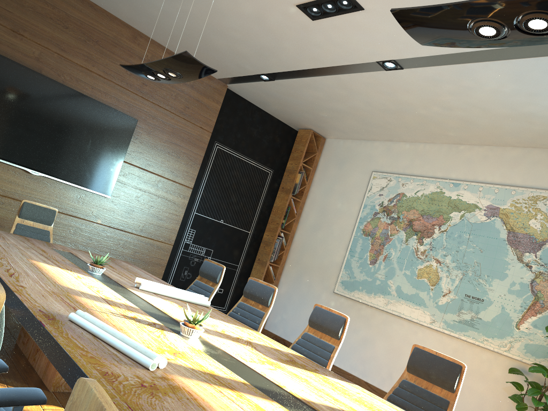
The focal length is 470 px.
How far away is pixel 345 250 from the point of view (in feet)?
25.1

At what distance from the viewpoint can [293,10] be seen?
462 cm

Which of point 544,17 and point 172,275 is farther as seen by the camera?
point 172,275

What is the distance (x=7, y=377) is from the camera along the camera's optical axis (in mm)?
3315

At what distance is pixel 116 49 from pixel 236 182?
2.81 metres

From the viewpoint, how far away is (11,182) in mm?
5772

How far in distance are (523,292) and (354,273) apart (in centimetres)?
247

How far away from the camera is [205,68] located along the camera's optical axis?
361cm

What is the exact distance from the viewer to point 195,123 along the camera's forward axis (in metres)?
7.27

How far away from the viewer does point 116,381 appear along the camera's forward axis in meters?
1.67

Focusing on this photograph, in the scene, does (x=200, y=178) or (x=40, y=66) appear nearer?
(x=40, y=66)

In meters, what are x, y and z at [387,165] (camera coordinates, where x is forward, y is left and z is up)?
(7.54, -1.80, 0.98)

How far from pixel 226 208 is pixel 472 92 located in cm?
433

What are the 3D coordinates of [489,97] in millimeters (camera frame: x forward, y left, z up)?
(5063, -2306, 1386)

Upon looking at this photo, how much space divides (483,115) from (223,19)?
320cm

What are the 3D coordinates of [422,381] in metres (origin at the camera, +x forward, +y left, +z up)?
(3.21, -1.01, -1.05)

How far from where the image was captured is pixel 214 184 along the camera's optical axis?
781 cm

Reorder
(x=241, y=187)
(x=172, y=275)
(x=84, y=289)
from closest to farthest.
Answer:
(x=84, y=289), (x=172, y=275), (x=241, y=187)

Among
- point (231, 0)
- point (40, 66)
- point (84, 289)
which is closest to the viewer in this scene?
point (84, 289)

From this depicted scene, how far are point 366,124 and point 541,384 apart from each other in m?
4.13

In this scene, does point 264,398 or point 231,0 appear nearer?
point 264,398

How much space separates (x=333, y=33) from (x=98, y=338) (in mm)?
3914

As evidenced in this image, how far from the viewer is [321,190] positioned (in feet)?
27.5
